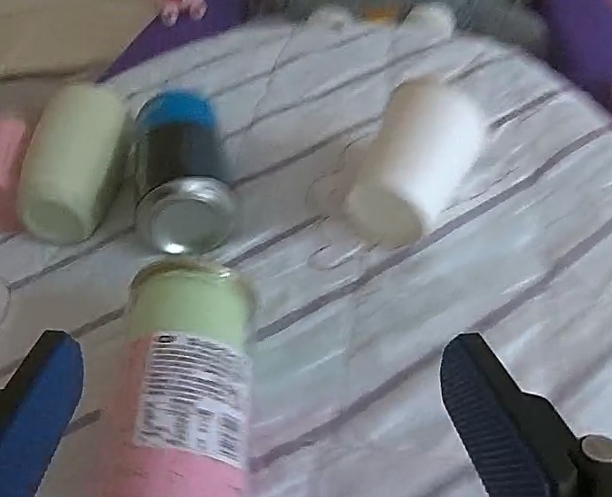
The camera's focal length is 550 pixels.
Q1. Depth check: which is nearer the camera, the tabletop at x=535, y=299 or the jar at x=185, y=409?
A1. The jar

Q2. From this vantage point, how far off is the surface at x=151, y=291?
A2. Approximately 9.9in

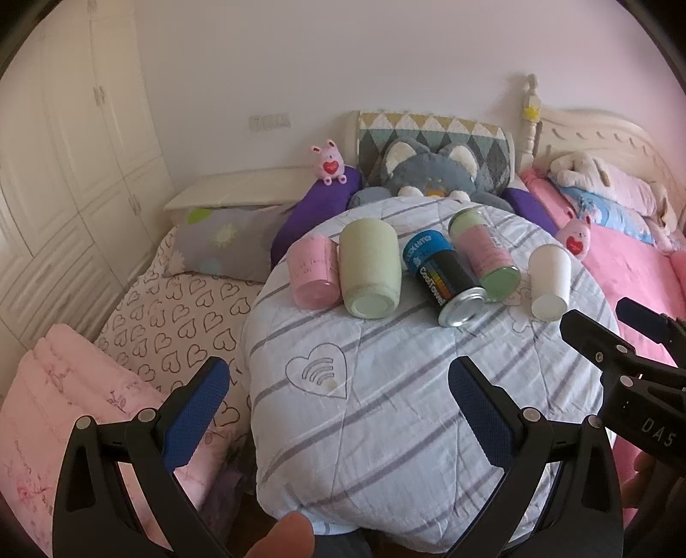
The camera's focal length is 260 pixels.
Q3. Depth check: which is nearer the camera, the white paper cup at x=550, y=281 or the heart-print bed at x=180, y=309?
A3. The white paper cup

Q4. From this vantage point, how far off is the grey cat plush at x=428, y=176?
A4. Approximately 34.1in

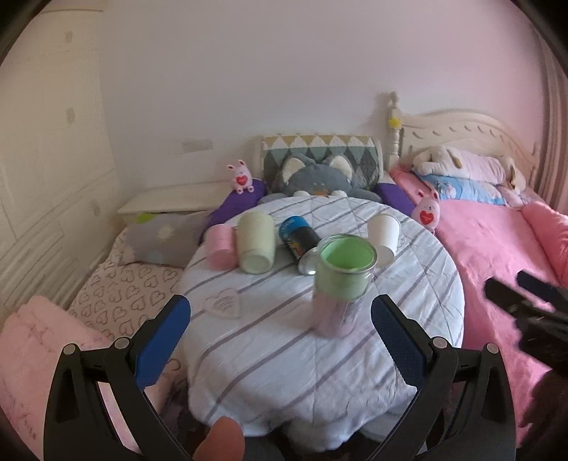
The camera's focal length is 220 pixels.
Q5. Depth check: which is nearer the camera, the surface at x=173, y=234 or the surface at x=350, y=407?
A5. The surface at x=350, y=407

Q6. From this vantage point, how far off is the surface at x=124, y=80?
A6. Approximately 43.2in

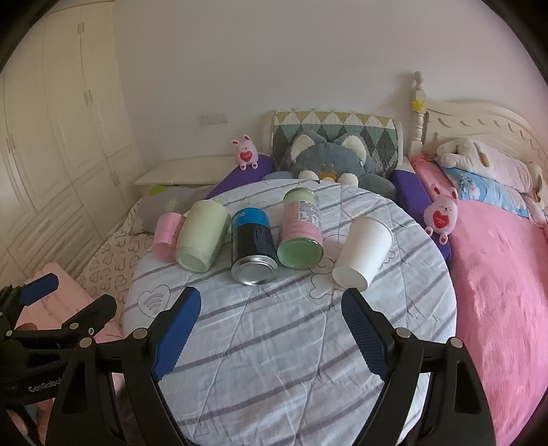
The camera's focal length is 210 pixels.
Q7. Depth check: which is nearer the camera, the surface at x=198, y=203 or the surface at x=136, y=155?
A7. The surface at x=198, y=203

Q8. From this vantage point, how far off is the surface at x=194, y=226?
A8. Approximately 12.4in

